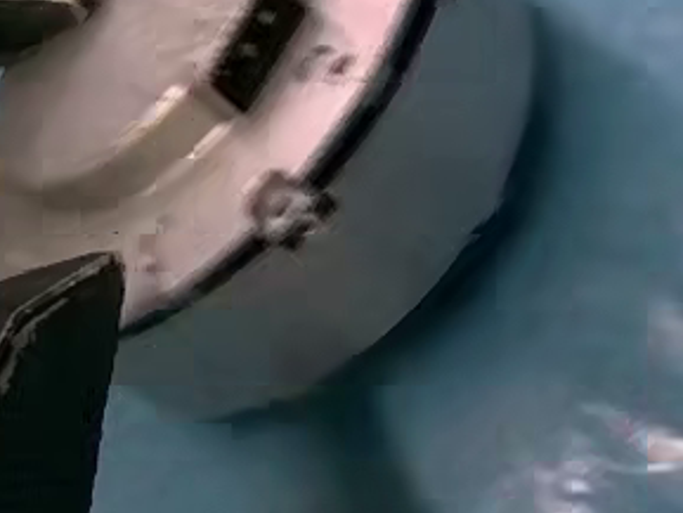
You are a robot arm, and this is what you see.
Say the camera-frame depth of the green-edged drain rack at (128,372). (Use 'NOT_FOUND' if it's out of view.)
NOT_FOUND
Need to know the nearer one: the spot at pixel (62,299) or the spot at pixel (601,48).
the spot at pixel (62,299)
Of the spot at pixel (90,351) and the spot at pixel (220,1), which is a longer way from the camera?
the spot at pixel (220,1)
